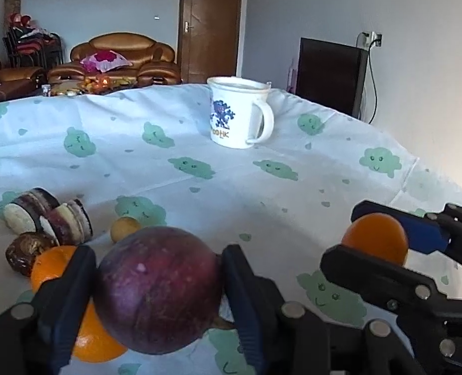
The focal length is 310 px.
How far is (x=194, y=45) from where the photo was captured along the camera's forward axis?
400.9cm

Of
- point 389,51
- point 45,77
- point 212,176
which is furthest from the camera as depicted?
point 45,77

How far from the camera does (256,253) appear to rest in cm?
26.2

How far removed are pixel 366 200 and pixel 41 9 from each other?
15.606 feet

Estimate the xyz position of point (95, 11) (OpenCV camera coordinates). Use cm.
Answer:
(-176.2, -247.0, 341.9)

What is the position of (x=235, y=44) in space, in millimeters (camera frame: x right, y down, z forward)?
(137, -2065, 4130)

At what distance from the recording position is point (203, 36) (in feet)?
13.054

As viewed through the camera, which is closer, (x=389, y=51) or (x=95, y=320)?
(x=95, y=320)

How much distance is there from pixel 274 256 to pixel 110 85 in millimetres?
2099

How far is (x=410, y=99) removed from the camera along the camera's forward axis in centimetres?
124.8

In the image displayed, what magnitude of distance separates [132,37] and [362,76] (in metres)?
3.107

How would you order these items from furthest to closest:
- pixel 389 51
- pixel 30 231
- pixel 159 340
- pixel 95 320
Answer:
pixel 389 51 → pixel 30 231 → pixel 95 320 → pixel 159 340

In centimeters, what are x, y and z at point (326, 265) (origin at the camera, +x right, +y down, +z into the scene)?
(4.4, 3.5, 13.0)

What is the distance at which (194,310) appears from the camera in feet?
0.319

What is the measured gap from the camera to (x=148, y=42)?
349.1 centimetres

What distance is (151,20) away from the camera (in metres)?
3.689

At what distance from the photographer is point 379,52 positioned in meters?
1.432

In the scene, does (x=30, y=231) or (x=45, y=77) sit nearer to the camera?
(x=30, y=231)

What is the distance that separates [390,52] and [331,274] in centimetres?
162.7

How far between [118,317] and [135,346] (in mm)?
14

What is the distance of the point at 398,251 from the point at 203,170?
0.291 metres

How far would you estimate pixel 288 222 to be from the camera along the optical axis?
12.28 inches

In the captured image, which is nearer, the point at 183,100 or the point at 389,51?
the point at 183,100
